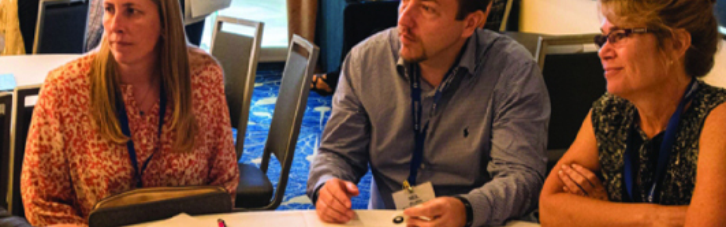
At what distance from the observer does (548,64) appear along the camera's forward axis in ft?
10.7

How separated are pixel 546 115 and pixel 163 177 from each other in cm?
103

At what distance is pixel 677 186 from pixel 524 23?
4186 mm

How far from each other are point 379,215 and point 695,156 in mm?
655

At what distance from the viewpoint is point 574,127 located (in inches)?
133

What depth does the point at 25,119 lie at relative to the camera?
2.54 metres

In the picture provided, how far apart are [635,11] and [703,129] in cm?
27

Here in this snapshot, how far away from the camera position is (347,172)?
2384 mm

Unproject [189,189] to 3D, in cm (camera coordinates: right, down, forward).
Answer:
(-39, 17, 194)

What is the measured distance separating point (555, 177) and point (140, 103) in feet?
3.57

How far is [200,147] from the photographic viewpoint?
2367 millimetres

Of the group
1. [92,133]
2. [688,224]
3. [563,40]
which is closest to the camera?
[688,224]

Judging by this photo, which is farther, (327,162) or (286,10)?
(286,10)

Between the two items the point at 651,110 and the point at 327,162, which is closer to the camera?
the point at 651,110

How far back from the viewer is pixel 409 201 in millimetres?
2102

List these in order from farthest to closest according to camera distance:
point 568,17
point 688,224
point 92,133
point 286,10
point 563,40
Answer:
point 286,10 > point 568,17 > point 563,40 > point 92,133 > point 688,224

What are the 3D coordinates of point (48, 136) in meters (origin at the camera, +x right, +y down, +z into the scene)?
(-0.80, 0.06, 2.15)

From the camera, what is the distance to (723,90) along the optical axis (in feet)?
6.04

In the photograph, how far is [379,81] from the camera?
245cm

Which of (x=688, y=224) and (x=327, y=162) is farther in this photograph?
(x=327, y=162)

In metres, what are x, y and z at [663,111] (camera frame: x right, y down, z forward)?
(0.62, 0.00, 1.89)

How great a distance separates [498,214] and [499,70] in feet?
1.88

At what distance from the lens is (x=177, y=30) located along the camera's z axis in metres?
2.36
